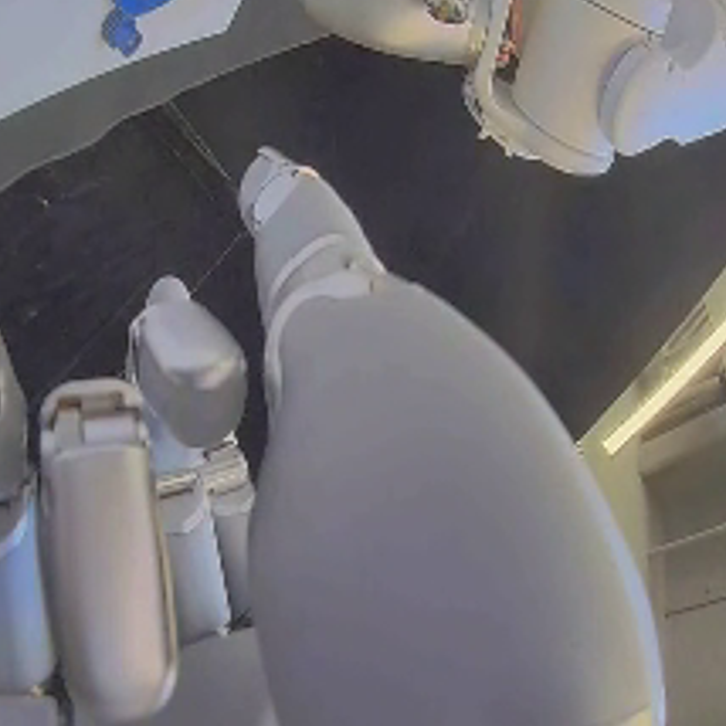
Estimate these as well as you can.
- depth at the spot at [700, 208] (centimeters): 101.8
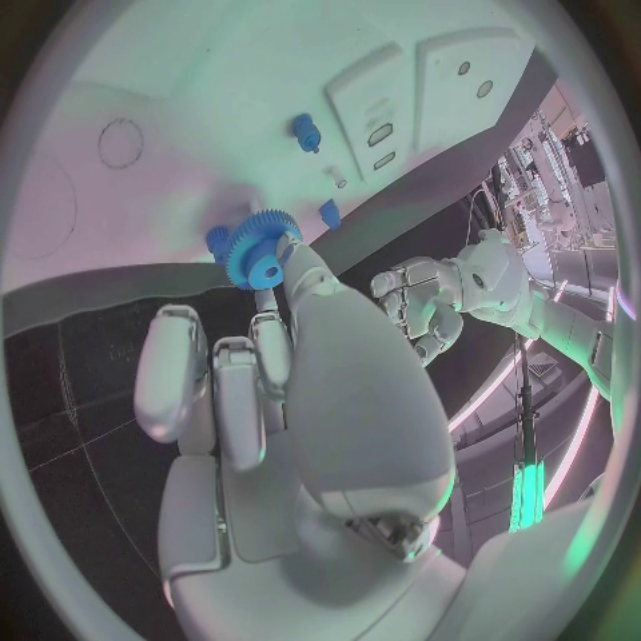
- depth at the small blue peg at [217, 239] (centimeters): 13.5
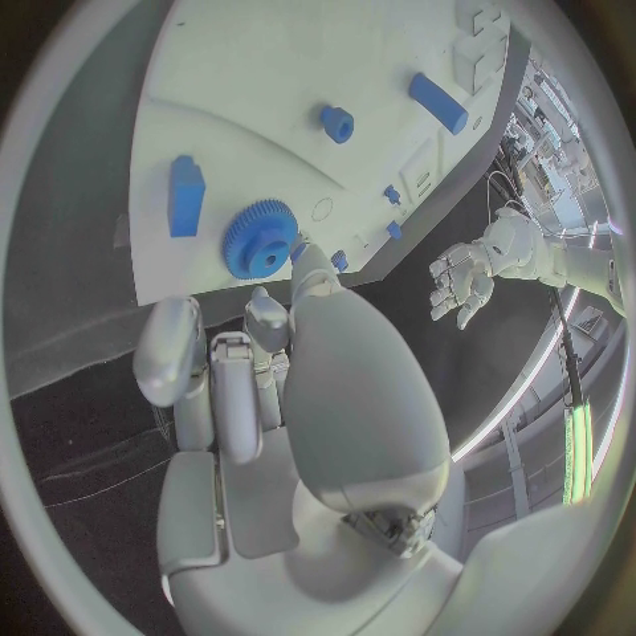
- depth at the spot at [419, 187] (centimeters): 20.8
